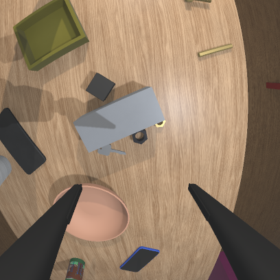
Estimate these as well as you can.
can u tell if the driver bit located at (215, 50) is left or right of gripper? right
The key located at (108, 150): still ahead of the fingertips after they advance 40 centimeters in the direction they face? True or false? false
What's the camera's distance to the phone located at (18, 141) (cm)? approx. 30.5 centimeters
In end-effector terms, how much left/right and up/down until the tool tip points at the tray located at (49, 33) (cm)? 14.5 centimeters to the left / 18.5 centimeters up
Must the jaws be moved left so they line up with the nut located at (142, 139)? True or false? false
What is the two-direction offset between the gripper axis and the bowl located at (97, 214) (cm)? 7.2 centimeters to the left / 20.1 centimeters down
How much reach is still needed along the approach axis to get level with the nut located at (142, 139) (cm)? approx. 19.1 centimeters
